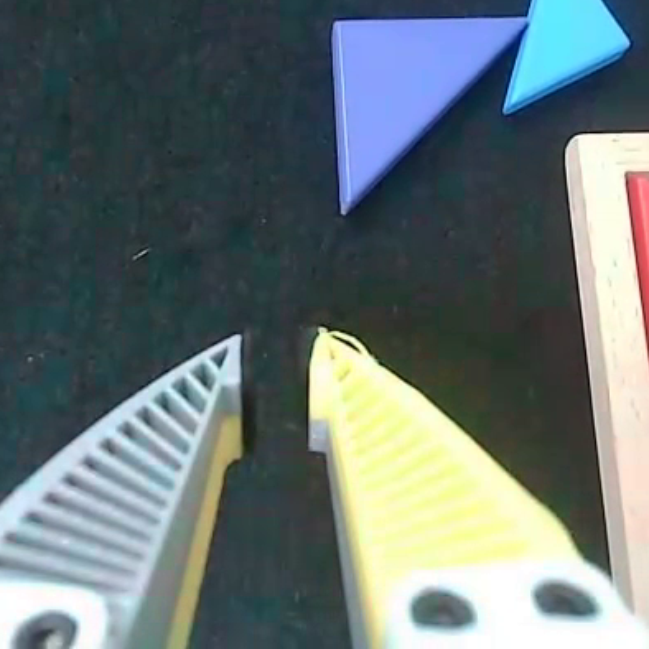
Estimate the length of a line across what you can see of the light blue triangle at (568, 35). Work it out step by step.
Actual span ≈ 2.4 cm
Endpoints: (527, 25), (626, 50)
Span in pixels = √((626 − 527)² + (50 − 25)²) = 102 px
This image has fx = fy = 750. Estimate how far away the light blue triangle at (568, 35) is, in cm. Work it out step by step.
Depth = focal length × actual span / span in pixels = 750 × 2.4 / 102 = 17.6 cm
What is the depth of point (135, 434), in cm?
10.2
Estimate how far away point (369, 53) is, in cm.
17.8
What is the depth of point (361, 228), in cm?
17.6
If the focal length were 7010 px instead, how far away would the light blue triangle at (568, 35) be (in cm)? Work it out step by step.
Depth = focal length × actual span / span in pixels = 7010 × 2.4 / 102 = 164.9 cm
